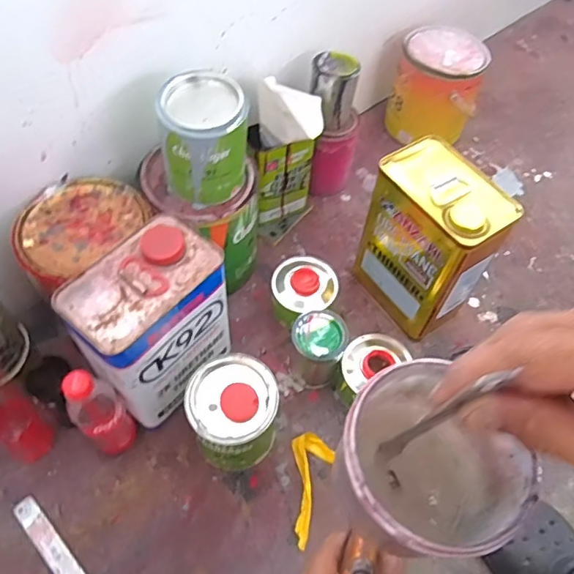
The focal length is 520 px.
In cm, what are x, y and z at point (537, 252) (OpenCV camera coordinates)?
(45.0, -6.1, 94.0)

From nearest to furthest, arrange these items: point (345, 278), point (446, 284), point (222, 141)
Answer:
point (222, 141)
point (446, 284)
point (345, 278)

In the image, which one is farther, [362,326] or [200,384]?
[362,326]

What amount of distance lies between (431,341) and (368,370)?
0.159 metres

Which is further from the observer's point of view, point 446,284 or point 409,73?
point 409,73

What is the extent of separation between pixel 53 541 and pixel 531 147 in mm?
1098

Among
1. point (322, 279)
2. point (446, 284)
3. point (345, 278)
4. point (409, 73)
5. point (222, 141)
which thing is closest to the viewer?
point (222, 141)

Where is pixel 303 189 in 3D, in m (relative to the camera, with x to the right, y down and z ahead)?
(0.029, -0.170, 0.920)

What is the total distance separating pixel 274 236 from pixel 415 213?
32.6 centimetres

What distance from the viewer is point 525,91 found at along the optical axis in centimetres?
120.3

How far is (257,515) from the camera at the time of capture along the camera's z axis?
673mm

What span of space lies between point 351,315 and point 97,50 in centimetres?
51.4

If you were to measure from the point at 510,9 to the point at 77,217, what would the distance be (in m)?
1.240

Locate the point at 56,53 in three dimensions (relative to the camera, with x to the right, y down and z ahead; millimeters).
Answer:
(-260, -264, 590)

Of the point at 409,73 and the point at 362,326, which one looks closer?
the point at 362,326

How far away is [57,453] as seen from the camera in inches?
27.35

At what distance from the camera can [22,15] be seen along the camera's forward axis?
1.829 ft

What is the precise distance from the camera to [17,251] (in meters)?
0.630

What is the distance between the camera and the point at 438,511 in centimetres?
34.4

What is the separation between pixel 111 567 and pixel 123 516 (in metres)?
0.057

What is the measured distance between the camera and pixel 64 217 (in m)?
0.673

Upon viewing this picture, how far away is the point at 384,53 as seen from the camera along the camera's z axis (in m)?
1.024

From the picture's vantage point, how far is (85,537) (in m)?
0.653
